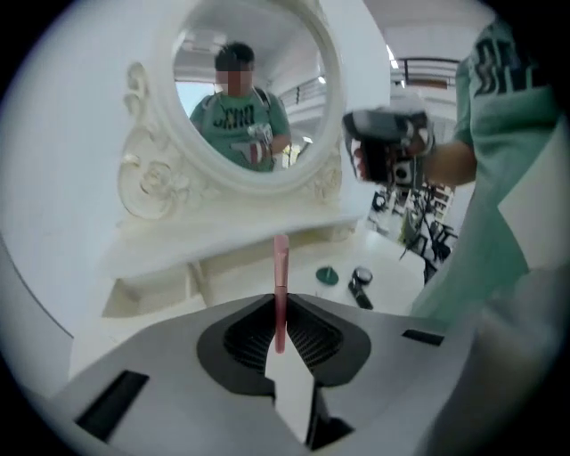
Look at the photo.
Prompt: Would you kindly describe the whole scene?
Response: A gripper holds a slim pink object in front of a white dressing table with an ornate mirror. A person in a green shirt stands to the right, holding a dark device, and is also seen in the reflection. A few small items, including a green one and some dark ones, rest on the tabletop.

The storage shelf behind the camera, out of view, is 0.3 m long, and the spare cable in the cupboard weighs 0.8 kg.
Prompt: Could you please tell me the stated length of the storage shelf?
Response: The storage shelf is stated to be 0.3 m long.

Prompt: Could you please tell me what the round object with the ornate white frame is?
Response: A mirror

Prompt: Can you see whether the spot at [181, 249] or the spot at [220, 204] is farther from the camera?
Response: The spot at [220, 204].

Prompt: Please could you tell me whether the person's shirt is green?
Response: Yes, it is green.

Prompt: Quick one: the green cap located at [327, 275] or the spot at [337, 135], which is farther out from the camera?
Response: The spot at [337, 135].

